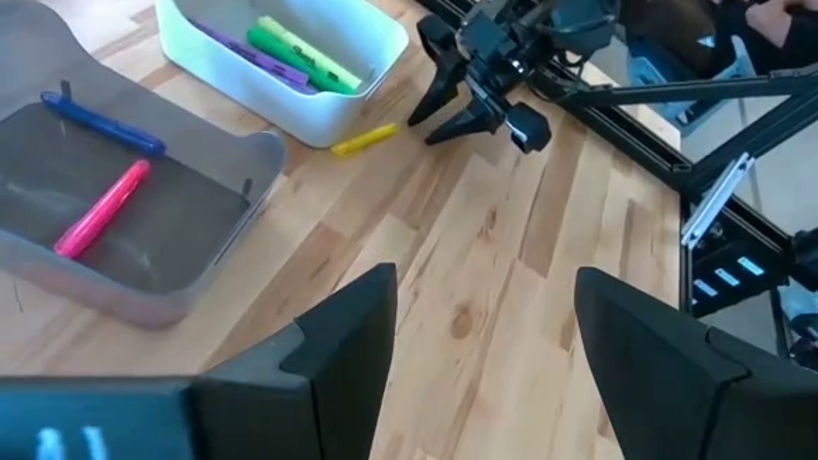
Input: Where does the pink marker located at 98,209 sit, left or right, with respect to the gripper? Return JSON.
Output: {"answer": "left"}
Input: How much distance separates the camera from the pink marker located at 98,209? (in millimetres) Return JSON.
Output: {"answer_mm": 303}
